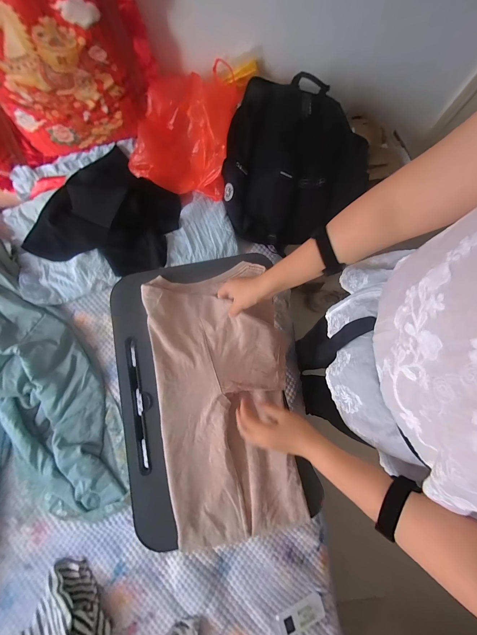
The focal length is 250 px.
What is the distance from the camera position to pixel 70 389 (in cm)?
76.6

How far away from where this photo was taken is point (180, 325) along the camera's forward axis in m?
0.561

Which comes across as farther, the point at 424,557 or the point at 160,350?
the point at 160,350

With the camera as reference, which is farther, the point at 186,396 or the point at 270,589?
the point at 270,589

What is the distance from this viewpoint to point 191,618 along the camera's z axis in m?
0.696

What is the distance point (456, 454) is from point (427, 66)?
4.745ft

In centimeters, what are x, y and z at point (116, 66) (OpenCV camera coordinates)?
(-32.9, -67.7, 67.0)

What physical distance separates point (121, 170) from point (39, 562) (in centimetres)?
118.9

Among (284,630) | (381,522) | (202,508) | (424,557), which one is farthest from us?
(284,630)

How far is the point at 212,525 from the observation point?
1.698 feet

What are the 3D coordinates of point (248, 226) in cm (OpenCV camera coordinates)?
(3.4, -30.8, 84.6)

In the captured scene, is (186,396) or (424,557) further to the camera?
(186,396)

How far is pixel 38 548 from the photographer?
729 mm

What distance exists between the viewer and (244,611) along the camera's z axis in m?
0.705

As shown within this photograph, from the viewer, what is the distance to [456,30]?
33.94 inches

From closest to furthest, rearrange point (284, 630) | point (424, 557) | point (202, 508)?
point (424, 557), point (202, 508), point (284, 630)

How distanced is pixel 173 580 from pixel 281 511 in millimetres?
480

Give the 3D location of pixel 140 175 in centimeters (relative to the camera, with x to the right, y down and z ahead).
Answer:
(-30.5, -44.4, 77.7)

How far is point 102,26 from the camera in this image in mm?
596

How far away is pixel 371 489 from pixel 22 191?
1241 millimetres

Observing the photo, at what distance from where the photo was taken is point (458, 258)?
196mm

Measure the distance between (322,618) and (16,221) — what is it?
5.170 ft

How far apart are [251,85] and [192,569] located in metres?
1.400
